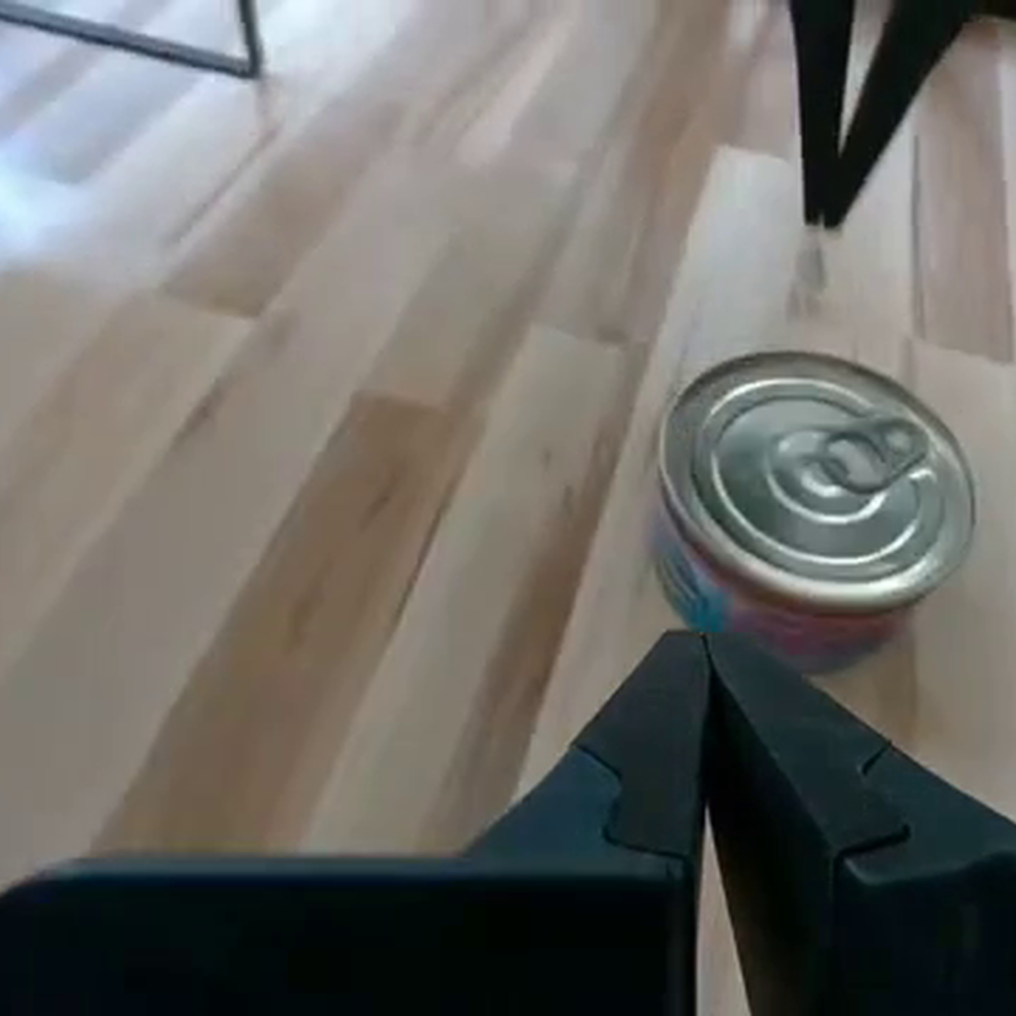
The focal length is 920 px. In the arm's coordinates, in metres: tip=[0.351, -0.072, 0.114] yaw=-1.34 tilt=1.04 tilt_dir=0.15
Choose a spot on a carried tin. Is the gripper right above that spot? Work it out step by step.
Carried tin: at (811, 526)
Going straight down, the gripper lands at: (605, 948)
Offset right in the picture ≈ 0.047 m
Offset up in the picture ≈ 0.090 m
Picture right, in the arm's axes = (cos(yaw), sin(yaw)) = (cos(-1.34), sin(-1.34)) = (0.229, -0.973)
Picture up, in the arm's axes = (-sin(yaw), cos(yaw)) = (0.973, 0.229)
Move = offset right · picture right + offset up · picture up = 0.047 · (0.229, -0.973) + 0.090 · (0.973, 0.229) = (0.098, -0.025) m
Target = tip + move = (0.351, -0.072) + (0.098, -0.025) = (0.449, -0.097) m
Distance to move = √(0.098² + (-0.025)²) = 0.101 m
Lined up (within 0.02 m)? 0.101 ≥ 0.02, so no
